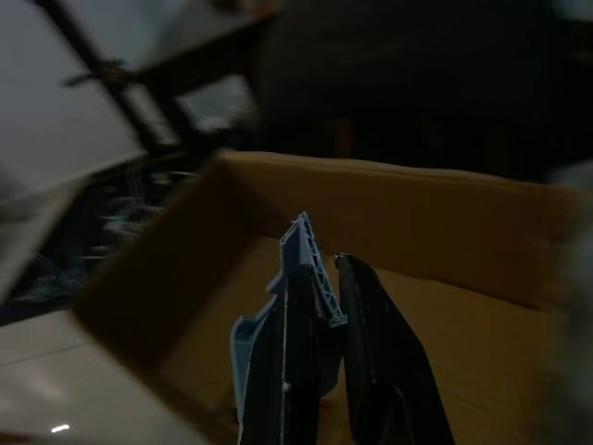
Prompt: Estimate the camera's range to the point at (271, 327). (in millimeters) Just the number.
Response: 77

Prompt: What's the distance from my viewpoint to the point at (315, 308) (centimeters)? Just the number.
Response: 8.2

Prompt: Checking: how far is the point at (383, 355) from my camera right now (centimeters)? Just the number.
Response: 6.9

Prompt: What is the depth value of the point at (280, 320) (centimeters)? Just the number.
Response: 7.7

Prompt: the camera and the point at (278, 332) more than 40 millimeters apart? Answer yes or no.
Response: Yes

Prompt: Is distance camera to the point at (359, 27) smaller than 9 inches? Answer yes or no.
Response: No

